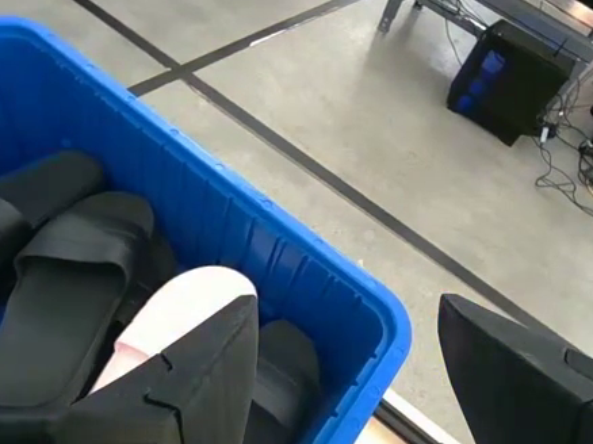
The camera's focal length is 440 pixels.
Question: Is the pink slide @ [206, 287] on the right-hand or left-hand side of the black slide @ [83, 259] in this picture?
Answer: right

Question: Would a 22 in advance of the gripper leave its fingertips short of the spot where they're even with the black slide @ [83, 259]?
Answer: no

